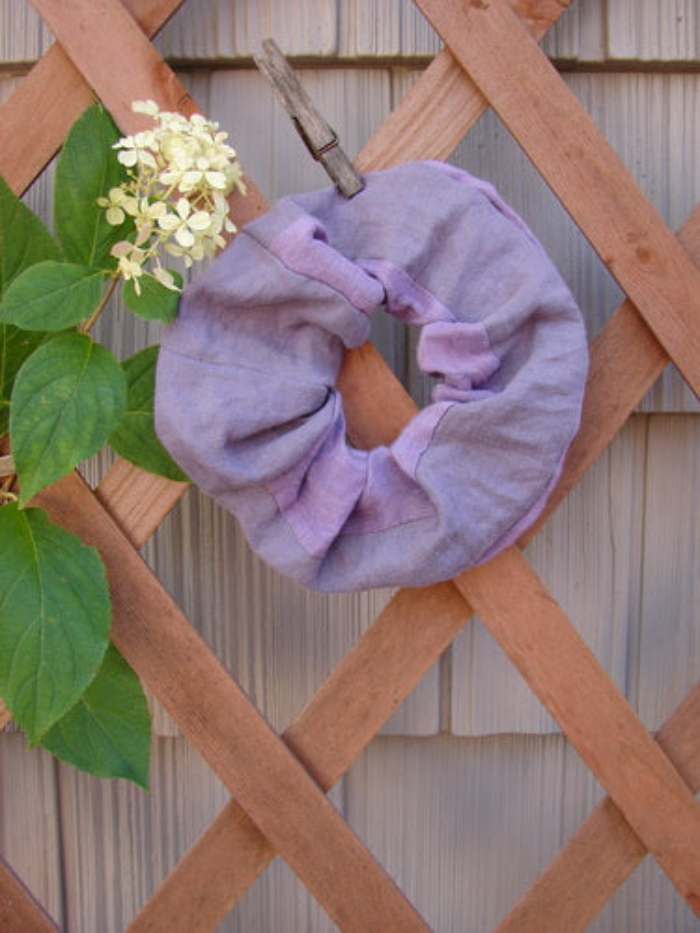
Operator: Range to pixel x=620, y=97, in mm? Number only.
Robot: 672
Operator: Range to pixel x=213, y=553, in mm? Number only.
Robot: 721
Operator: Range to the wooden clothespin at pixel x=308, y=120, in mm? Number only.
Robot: 587
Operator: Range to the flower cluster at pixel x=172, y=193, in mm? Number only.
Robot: 600
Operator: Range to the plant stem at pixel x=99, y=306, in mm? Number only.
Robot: 590
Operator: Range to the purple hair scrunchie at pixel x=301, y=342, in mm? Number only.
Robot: 597
